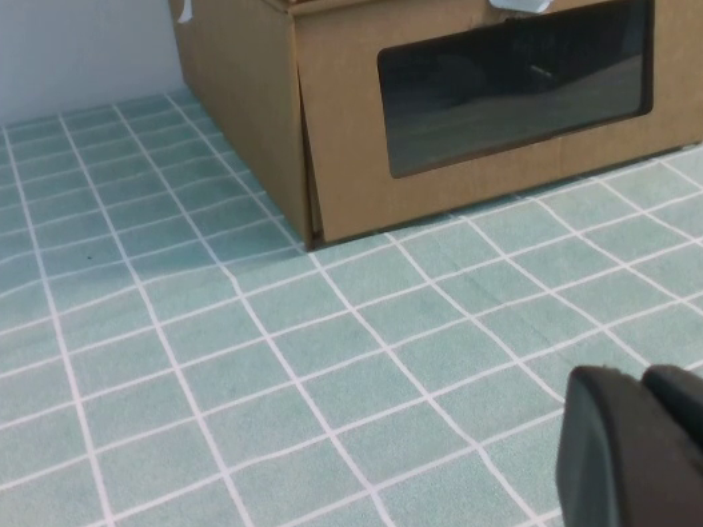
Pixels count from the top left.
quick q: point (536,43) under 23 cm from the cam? No.
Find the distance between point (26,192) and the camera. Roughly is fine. About 56 cm.
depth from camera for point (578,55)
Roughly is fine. About 49 cm.
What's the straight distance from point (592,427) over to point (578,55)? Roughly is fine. About 42 cm.
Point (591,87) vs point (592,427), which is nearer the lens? Point (592,427).
